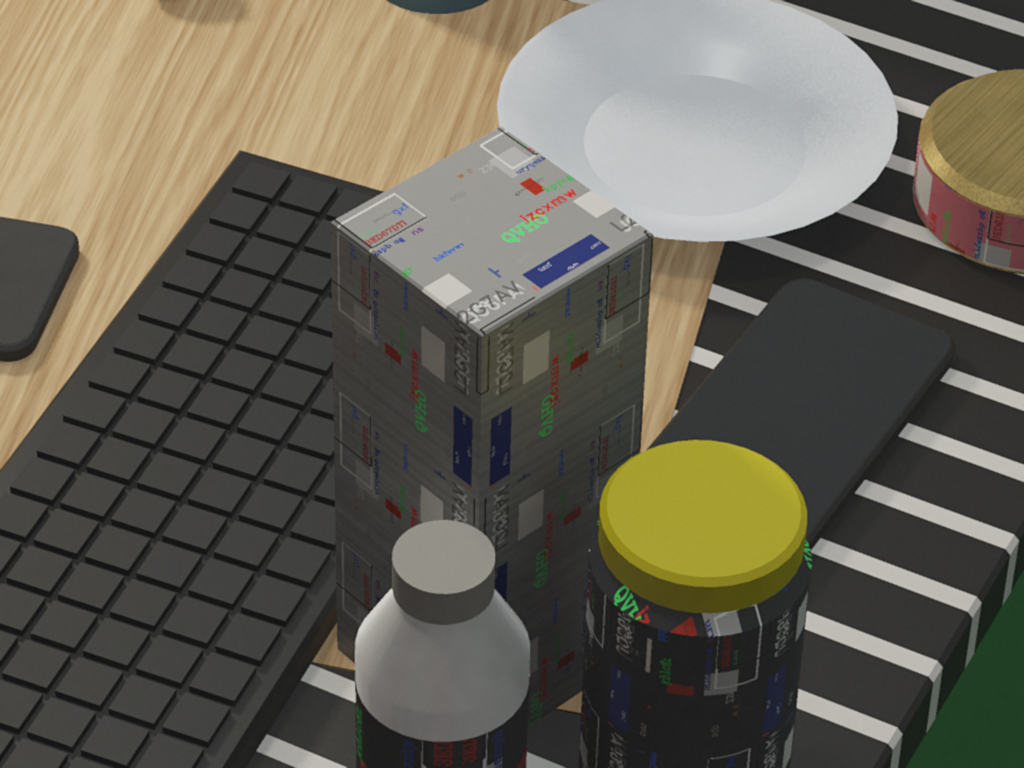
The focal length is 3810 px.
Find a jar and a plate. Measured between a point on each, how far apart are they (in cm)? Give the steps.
Jar: pixel (695, 612), depth ~ 110.6 cm
Plate: pixel (704, 113), depth ~ 145.3 cm
Gap in the image plane ~ 17.1 cm
Depth gap = 145.3 - 110.6 = 34.7 cm
Distance = sqrt(gap in the image plane**2 + depth gap**2) = sqrt(17.1**2 + 34.7**2) = 38.7 cm
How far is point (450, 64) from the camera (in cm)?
147.8
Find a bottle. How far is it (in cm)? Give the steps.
Position in the image: (442, 660)
Edge pixels: (356, 644), (529, 644)
Apparent size = 529 - 356 = 173 px
Real size ~ 5.1 cm
Distance = focal length * real size / apparent size = 3810 * 5.1 / 173 = 112.3 cm
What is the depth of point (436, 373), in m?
1.119
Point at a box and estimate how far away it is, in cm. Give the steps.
Position in the image: (487, 382)
Edge pixels: (334, 416), (641, 434)
Apparent size = sqrt((641 - 334)**2 + (434 - 416)**2) = 308 px
Real size ~ 9.5 cm
Distance = focal length * real size / apparent size = 3810 * 9.5 / 308 = 117.5 cm
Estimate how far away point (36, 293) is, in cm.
136.4
